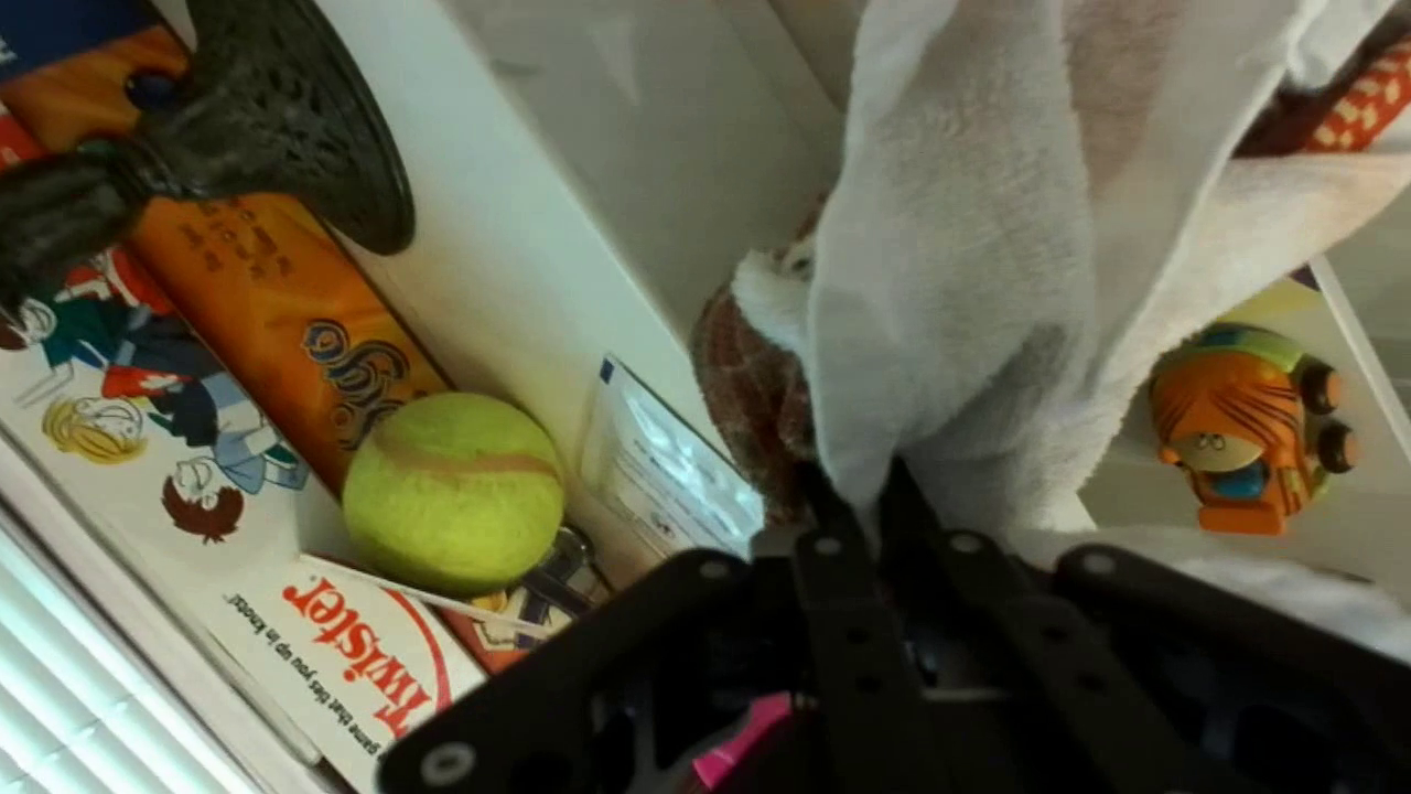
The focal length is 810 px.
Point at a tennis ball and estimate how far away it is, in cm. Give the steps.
Location: (453, 491)
Opposite edges: (352, 456), (560, 526)
Apparent size = √((560 − 352)² + (526 − 456)²) = 219 px
Physical size ≈ 6.2 cm
Depth = focal length × physical size / apparent size = 810 × 6.2 / 219 = 22.9 cm
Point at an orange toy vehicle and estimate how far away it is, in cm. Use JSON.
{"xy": [1236, 429], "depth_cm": 46.1}
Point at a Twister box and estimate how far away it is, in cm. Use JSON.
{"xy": [330, 650], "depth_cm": 24.6}
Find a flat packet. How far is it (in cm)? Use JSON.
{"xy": [666, 468], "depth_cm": 20.3}
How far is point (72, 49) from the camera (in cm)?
24.6
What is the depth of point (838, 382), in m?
0.139
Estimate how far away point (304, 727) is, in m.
0.242
